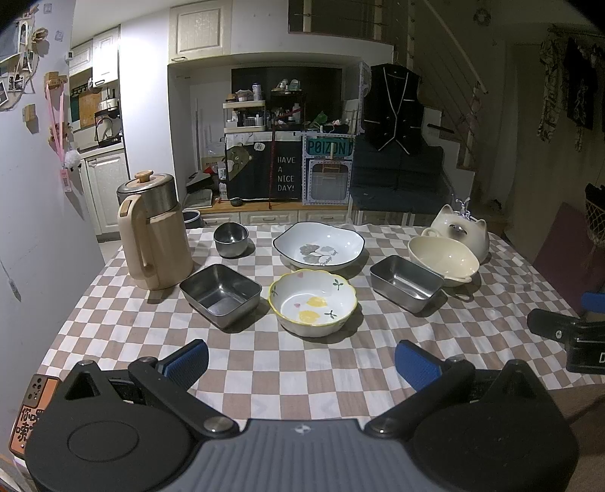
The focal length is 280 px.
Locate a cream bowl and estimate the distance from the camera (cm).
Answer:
(443,260), 63.3 cm

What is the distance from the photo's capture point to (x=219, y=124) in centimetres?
220.7

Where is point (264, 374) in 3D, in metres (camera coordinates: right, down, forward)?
(-0.052, 0.139, 0.384)

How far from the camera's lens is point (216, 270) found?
0.532 meters

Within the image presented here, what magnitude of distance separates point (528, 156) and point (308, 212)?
7.635 ft

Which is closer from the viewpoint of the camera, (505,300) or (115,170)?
(505,300)

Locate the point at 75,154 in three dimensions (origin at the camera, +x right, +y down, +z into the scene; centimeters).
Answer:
(-94.2, -51.1, 82.4)

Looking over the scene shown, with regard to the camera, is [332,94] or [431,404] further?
[332,94]

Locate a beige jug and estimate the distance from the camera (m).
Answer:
[155, 236], 0.476 m

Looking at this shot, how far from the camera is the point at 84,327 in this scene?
42.5cm

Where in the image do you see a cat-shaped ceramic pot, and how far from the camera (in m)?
(463, 233), 0.615 m

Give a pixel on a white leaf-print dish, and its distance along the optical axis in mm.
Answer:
(318, 246), 694 mm

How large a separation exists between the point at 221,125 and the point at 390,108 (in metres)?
1.451

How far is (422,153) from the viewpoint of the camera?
1.945 metres

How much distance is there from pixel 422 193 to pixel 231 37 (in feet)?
6.264

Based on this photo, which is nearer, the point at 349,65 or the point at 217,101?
the point at 349,65

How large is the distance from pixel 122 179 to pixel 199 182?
28.28 inches

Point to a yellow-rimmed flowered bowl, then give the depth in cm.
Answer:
[313,301], 51.2 cm

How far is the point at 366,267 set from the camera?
0.619m

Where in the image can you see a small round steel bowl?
[230,239]

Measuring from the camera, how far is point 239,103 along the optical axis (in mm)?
1854

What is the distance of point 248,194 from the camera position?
2.258m

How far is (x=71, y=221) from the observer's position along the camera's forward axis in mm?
923
